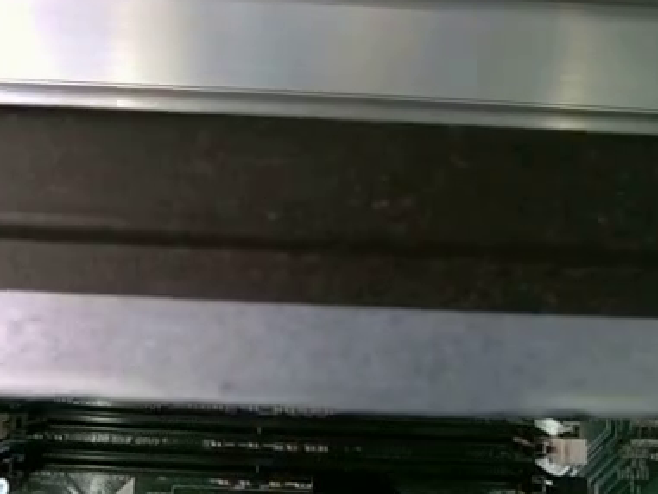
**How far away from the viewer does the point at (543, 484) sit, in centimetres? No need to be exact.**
18 centimetres

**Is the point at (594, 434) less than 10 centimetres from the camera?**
no

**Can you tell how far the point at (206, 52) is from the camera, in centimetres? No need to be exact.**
22 centimetres

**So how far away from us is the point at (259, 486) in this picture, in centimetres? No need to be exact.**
19 centimetres

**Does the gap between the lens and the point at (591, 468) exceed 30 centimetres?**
no

